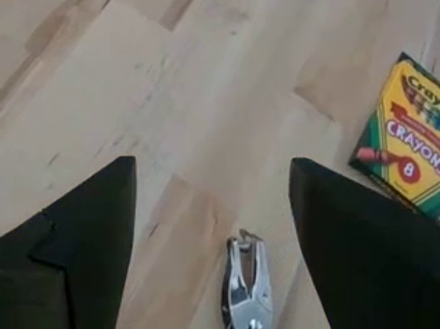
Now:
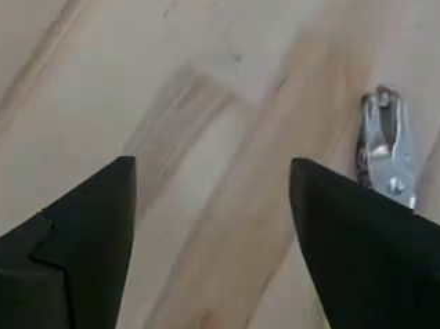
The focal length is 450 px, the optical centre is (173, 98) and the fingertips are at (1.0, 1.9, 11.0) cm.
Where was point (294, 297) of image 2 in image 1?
out of view
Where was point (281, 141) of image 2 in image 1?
[153, 286]
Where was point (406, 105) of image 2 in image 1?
[264, 247]
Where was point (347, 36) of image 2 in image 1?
[213, 187]
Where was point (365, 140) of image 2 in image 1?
[228, 282]
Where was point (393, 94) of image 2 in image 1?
[253, 237]
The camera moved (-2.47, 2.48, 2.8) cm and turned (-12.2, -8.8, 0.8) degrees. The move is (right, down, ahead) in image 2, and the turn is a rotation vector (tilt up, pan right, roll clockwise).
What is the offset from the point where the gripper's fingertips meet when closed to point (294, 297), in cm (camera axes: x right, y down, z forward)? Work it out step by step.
In image 1: out of view, so can't triangulate
Depth ≈ 20.1 cm
Right of the camera = (x − centre x) × depth ÷ focal length = (294 − 173) × 20.1 ÷ 450 = 5.4 cm
Down from the camera = (y − centre y) × depth ÷ focal length = (297 − 98) × 20.1 ÷ 450 = 8.9 cm
From the fingertips = (right, down, depth) − fingertips = (5.4, 8.9, 20.1) − (1.0, 1.9, 11.0) = (4.4, 7.0, 9.1) cm
Between the fingers? no
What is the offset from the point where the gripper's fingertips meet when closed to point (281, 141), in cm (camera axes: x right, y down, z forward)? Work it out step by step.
In image 1: (153, 286)
Lens distortion: small
Without the rotation = (153, 286) rotated by (12.2, 8.8, -0.8) degrees = (224, 181)
Parallax in x = 224 − 281 = -57 px
Pixels from centre = 224 − 173 = 51 px
Depth = (focal length × move right − pixels from centre × move ahead) ÷ parallax = (450 × (-2.47) − 51 × 2.8) ÷ (-57) = (-1111.5 − 142.8) ÷ (-57) = -1254.3 ÷ (-57) = 22.0 cm
Right of the camera = (x − centre x) × depth ÷ focal length = (281 − 173) × 22.0 ÷ 450 = 5.3 cm
Down from the camera = (y − centre y) × depth ÷ focal length = (141 − 98) × 22.0 ÷ 450 = 2.1 cm
From the fingertips = (right, down, depth) − fingertips = (5.3, 2.1, 22.0) − (1.0, 1.9, 11.0) = (4.3, 0.2, 11.0) cm
Between the fingers? no
